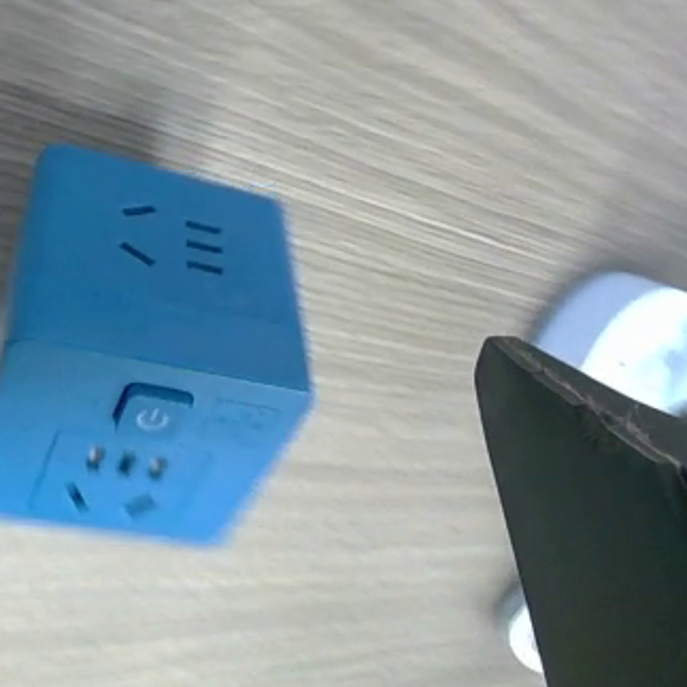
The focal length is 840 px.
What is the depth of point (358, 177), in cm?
26.8
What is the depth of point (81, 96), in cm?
21.0
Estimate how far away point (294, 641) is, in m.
0.330
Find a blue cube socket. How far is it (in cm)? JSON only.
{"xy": [154, 388], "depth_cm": 14.0}
